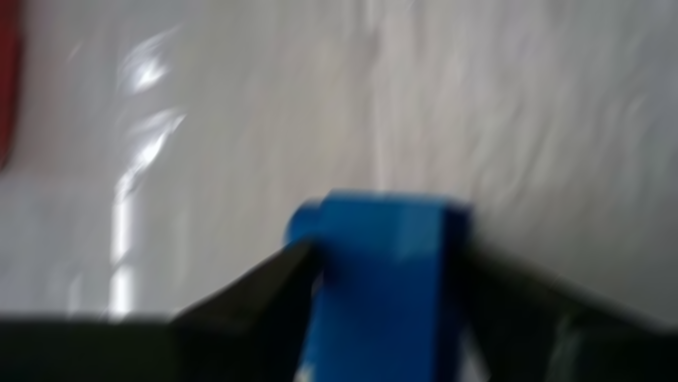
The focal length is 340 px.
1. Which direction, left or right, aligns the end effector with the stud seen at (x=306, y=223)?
left
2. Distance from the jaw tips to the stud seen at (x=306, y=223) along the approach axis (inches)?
0.5 in
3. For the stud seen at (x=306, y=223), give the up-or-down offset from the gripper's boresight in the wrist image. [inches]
up: 0.2 in
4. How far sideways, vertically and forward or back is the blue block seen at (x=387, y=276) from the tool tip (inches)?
right: 0.1 in / down: 0.1 in / back: 0.4 in
